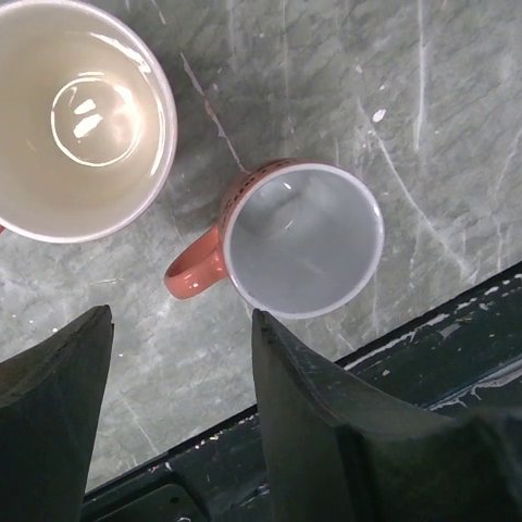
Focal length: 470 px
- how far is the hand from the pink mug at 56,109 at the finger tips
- 6.2 inches
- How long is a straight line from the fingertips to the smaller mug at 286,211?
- 5.9 inches
